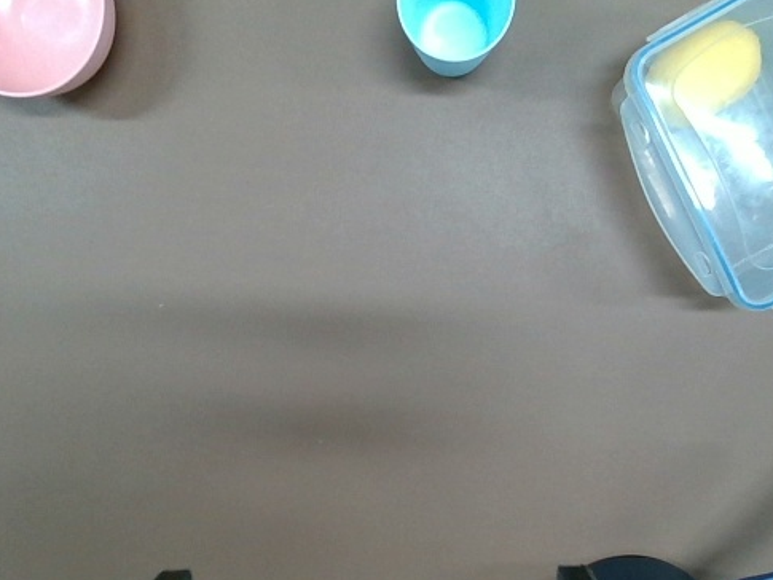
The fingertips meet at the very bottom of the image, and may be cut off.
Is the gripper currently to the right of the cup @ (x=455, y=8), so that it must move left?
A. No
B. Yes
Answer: A
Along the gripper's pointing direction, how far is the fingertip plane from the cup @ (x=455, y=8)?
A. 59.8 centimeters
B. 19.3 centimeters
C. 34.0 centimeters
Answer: C
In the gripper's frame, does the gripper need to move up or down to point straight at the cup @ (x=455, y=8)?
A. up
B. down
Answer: A
